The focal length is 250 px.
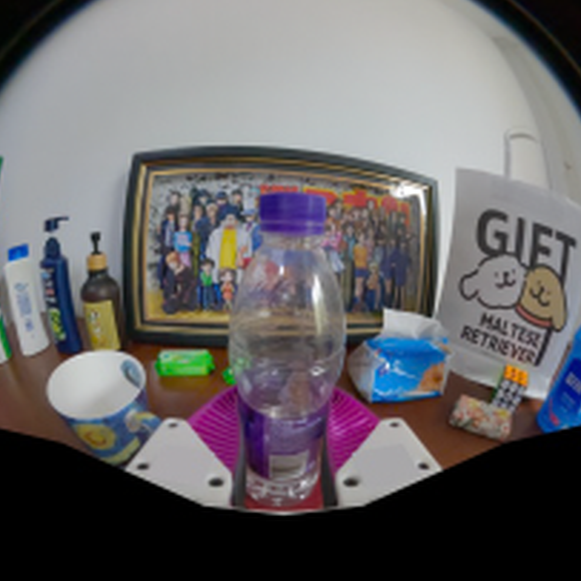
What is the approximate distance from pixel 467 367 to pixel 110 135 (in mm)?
844

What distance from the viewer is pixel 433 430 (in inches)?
9.23

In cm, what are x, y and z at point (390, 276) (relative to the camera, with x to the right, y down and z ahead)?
(19.3, -2.7, 45.6)

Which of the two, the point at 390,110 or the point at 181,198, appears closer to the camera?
the point at 181,198

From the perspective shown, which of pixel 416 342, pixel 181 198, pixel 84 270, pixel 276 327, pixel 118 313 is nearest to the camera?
pixel 276 327

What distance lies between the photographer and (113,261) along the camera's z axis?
42.8 centimetres

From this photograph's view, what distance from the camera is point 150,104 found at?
1.153ft

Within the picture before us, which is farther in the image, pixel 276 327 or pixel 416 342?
pixel 416 342

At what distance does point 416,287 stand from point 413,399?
0.246m

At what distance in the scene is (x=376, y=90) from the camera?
42.2cm

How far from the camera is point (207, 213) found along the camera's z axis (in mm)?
390

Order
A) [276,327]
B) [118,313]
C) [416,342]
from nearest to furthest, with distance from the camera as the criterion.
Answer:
1. [276,327]
2. [416,342]
3. [118,313]

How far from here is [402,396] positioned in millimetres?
290

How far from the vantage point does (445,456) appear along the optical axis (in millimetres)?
189

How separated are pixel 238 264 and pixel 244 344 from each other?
0.325 metres

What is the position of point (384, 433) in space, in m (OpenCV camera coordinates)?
(0.038, 0.057, 0.083)

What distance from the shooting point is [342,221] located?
428 millimetres

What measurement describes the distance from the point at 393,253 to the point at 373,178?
5.81 inches

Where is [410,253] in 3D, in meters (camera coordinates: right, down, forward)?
(0.242, -0.074, 0.459)

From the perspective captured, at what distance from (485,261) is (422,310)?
0.188 meters

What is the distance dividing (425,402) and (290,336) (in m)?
0.312

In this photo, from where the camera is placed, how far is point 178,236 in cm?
38.6
